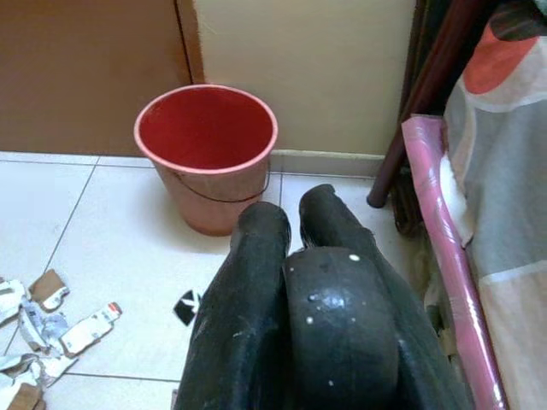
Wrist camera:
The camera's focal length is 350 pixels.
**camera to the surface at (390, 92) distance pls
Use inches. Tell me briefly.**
About 31.0 inches from the camera.

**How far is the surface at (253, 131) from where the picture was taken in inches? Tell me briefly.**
Looks like 31.7 inches.

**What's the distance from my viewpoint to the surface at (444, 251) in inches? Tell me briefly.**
Around 19.9 inches.

